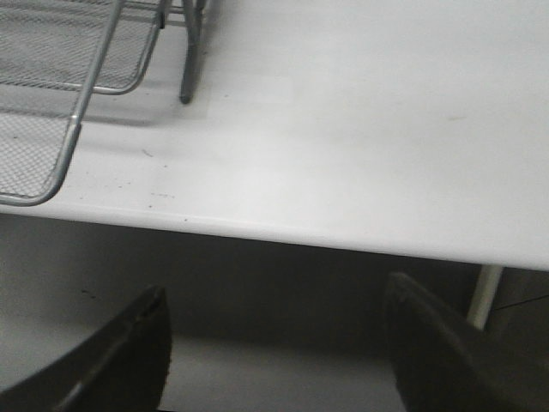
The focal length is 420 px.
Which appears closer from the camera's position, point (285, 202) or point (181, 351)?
point (285, 202)

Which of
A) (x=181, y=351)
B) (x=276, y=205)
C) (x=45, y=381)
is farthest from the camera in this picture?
(x=181, y=351)

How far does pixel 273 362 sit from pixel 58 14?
2.656 feet

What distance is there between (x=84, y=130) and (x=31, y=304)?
2.736 feet

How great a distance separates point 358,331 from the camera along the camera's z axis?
98.2 centimetres

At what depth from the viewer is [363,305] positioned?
1.001 metres

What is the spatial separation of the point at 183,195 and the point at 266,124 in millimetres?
98

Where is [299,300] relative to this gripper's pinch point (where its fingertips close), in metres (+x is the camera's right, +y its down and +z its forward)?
(0.064, 0.217, 0.889)

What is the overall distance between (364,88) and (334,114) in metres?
0.040

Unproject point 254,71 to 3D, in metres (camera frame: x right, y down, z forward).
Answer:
(-0.017, -0.117, 0.400)

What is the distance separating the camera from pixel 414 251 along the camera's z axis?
0.338 m

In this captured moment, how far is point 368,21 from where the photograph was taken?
16.60 inches

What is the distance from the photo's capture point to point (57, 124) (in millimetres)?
379

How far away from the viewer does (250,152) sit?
0.368 metres

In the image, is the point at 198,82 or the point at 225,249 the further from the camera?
the point at 225,249

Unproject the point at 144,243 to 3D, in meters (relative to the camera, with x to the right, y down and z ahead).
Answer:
(-0.316, 0.117, 1.052)

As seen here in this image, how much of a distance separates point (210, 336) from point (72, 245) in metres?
0.418

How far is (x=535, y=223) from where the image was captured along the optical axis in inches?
13.49

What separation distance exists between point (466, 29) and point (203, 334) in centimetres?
83.0

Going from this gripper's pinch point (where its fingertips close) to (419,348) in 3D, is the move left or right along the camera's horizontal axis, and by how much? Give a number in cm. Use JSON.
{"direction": "right", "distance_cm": 2.8}

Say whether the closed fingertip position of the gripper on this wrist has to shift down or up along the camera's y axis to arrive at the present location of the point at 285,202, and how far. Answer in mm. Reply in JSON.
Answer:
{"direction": "up", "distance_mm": 27}

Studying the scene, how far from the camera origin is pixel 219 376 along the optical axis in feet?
3.156

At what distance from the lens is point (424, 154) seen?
1.201ft

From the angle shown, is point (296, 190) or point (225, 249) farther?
point (225, 249)

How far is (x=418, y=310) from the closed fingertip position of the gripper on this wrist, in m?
0.039

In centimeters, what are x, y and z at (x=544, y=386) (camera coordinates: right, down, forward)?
(4.0, 2.8, 6.2)

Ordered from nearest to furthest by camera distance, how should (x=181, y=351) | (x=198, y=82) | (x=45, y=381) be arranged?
(x=45, y=381)
(x=198, y=82)
(x=181, y=351)
